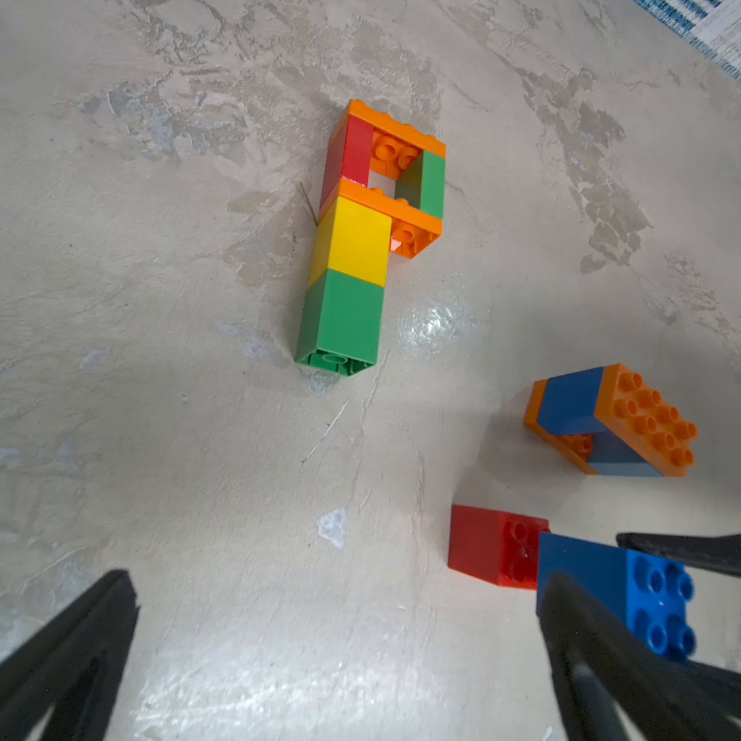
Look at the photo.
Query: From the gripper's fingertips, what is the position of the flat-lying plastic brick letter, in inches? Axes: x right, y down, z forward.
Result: (0.3, -4.2, 4.5)
